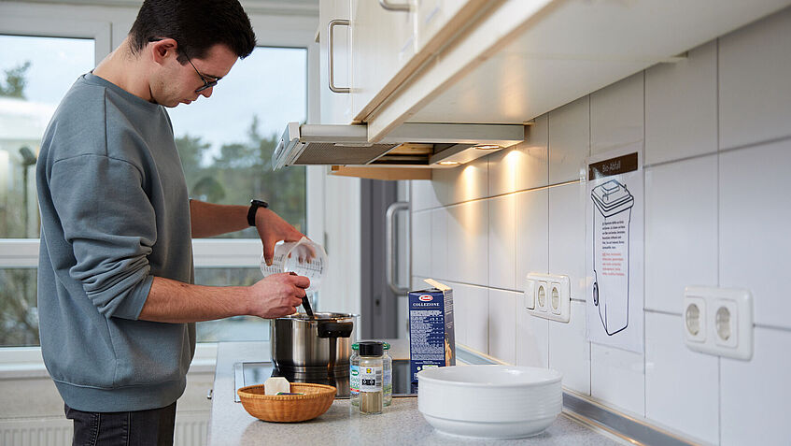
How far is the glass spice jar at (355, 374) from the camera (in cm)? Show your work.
Edges: (354, 343), (354, 406)
Real size ≈ 12.3 cm
Apparent size = 406 - 343 = 63 px
Focal length ≈ 700 px
Depth = focal length * real size / apparent size = 700 * 12.3 / 63 = 136.7 cm
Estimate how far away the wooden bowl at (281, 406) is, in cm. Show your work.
Edges: (237, 394), (336, 394)
Real size ≈ 17.3 cm
Apparent size = 336 - 237 = 99 px
Depth = focal length * real size / apparent size = 700 * 17.3 / 99 = 122.3 cm
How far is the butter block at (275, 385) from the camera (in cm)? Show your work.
Edges: (263, 386), (290, 386)
Real size ≈ 5.0 cm
Apparent size = 290 - 263 = 27 px
Depth = focal length * real size / apparent size = 700 * 5.0 / 27 = 129.6 cm
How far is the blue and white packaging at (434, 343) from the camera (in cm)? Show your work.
Edges: (412, 290), (415, 394)
Real size ≈ 22.5 cm
Apparent size = sqrt((415 - 412)^2 + (394 - 290)^2) = 104 px
Depth = focal length * real size / apparent size = 700 * 22.5 / 104 = 151.4 cm
